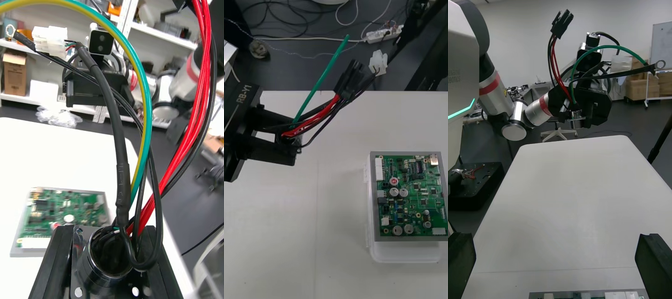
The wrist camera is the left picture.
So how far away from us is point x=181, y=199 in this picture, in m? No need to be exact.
around 1.95 m
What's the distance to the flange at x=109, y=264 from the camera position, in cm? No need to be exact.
around 8 cm
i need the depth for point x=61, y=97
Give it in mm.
around 2544 mm
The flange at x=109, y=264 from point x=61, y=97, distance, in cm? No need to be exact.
around 267 cm
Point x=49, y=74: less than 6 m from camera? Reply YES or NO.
YES
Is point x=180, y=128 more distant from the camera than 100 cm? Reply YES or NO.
YES
